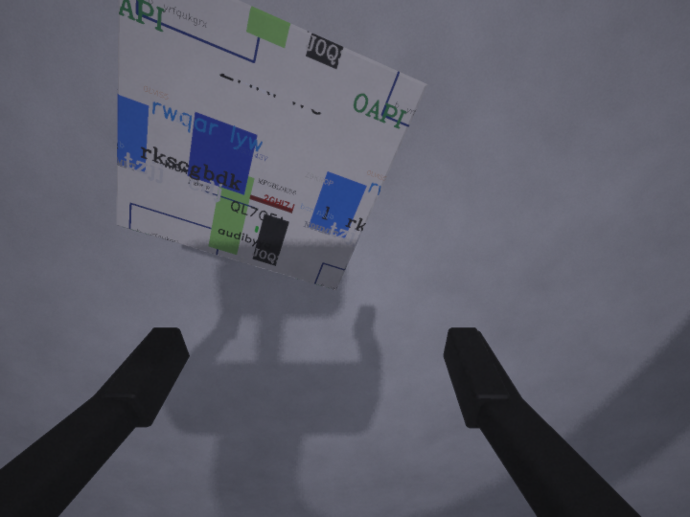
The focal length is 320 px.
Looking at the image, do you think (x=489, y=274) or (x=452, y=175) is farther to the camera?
(x=489, y=274)

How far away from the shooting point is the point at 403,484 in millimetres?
358

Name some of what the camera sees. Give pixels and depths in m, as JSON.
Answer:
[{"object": "box", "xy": [252, 135], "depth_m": 0.098}]

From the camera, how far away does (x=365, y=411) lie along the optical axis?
0.949 feet

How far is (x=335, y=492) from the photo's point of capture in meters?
0.37

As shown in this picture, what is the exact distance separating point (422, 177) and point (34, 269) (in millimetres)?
254

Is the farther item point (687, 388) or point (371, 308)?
point (687, 388)

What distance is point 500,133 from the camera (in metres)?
0.17

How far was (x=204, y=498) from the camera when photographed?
0.37 metres

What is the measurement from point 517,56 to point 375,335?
187 millimetres

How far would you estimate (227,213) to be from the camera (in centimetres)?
11.1

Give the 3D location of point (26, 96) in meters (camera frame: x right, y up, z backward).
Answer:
(-0.157, 0.080, -0.158)

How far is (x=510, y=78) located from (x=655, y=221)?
131 millimetres

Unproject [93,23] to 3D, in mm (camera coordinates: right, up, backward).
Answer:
(-113, 105, -144)

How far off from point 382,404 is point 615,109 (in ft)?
0.85

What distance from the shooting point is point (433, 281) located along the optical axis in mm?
217

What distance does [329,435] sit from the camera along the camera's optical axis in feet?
1.01

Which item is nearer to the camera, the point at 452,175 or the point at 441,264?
the point at 452,175
